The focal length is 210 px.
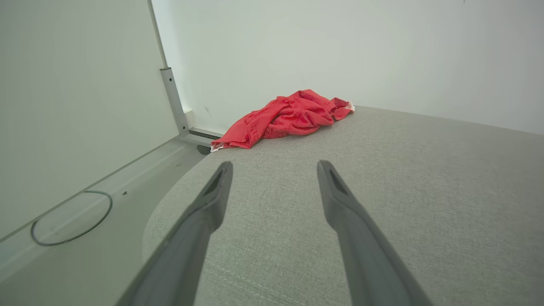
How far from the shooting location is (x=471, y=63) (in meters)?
0.512

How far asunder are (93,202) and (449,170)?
1029mm

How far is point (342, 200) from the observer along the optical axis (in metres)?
0.082

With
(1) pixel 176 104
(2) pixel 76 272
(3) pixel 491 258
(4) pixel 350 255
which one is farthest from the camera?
(1) pixel 176 104

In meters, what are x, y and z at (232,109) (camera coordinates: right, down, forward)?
(-0.171, -0.232, 0.914)

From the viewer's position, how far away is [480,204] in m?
0.233

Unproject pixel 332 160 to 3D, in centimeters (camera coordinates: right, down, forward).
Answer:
(9.5, -0.2, 32.0)

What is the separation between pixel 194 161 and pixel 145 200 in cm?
28.6

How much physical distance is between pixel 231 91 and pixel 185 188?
0.652 meters

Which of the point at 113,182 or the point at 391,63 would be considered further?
the point at 113,182

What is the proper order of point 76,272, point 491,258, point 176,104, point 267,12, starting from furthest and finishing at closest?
point 176,104, point 267,12, point 76,272, point 491,258

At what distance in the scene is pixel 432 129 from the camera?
0.382m

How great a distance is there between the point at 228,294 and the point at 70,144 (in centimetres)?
75.1

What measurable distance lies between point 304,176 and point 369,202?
9.1cm

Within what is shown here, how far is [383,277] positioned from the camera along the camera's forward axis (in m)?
0.056

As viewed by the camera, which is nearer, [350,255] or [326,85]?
[350,255]

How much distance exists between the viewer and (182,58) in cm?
90.0

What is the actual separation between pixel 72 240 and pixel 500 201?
100.2 centimetres

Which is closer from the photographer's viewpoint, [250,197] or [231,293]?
[231,293]

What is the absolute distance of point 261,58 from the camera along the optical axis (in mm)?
751

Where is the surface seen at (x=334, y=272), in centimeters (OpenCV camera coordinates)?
(6.3, 11.1, 20.1)

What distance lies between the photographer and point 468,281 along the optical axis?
0.585 feet

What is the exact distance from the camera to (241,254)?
0.226 metres
